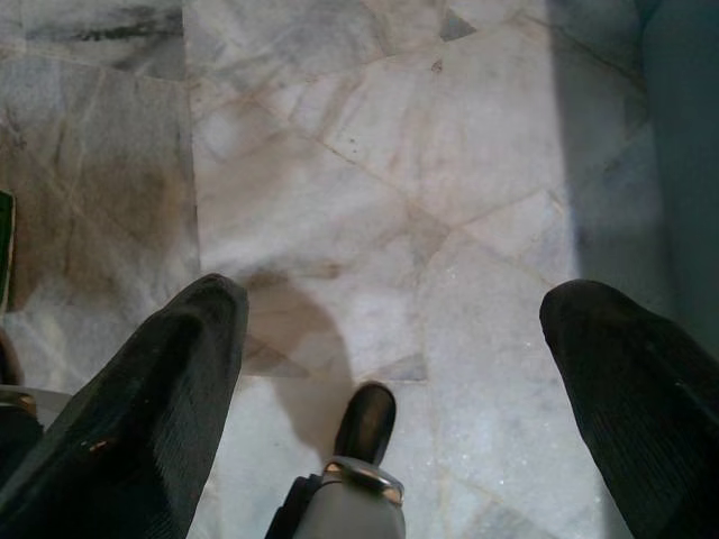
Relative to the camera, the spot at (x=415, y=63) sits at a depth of 71.8 cm.
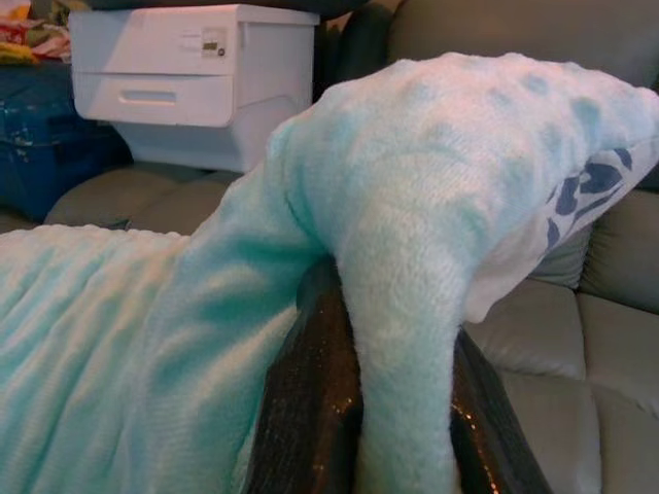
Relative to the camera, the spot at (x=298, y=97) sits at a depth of 100.2 cm.
